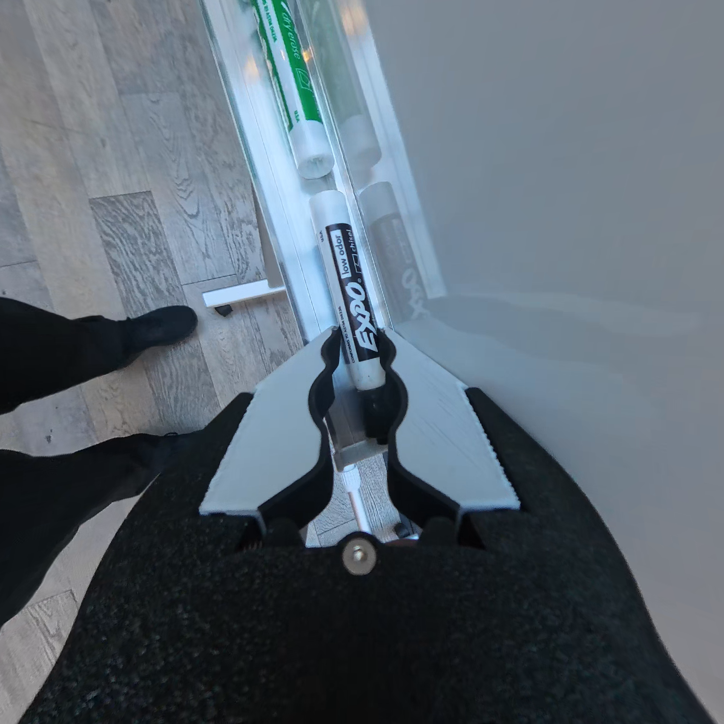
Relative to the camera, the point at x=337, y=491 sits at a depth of 104.2cm.
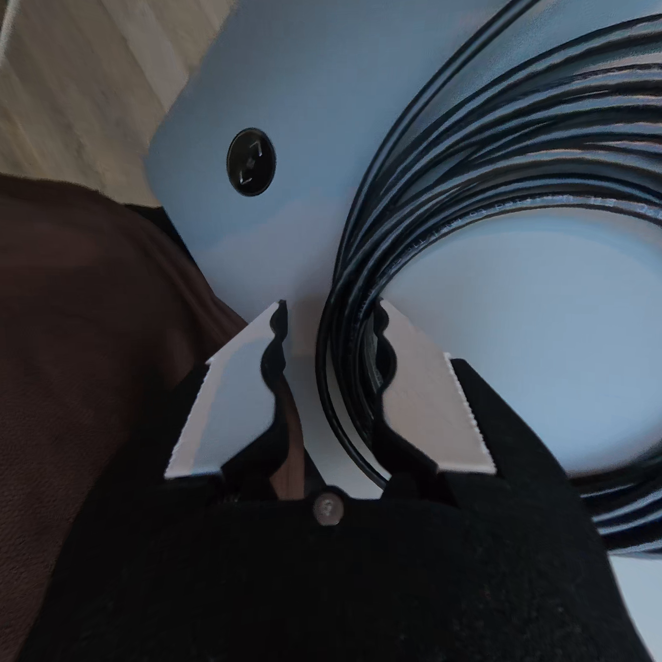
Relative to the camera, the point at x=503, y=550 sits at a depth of 4.7cm.
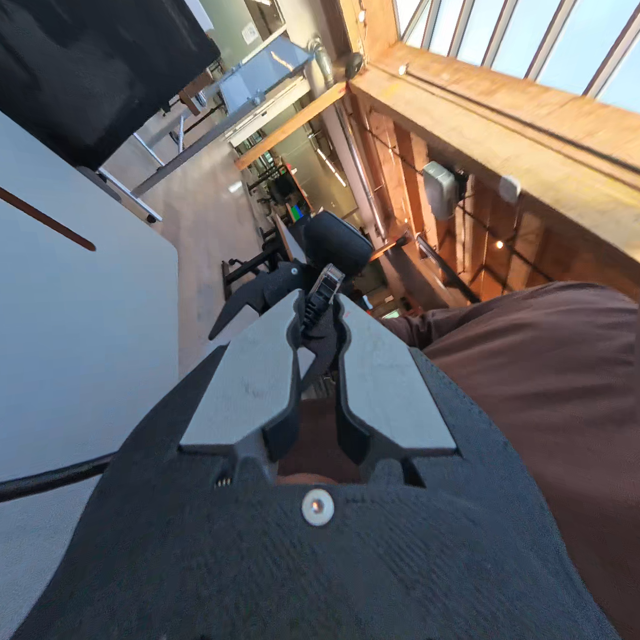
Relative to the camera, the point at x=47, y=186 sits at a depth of 39.8cm.
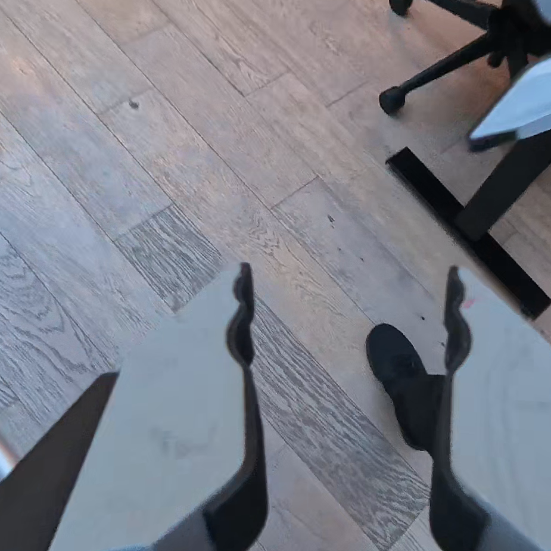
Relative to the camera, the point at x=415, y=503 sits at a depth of 96.2cm.
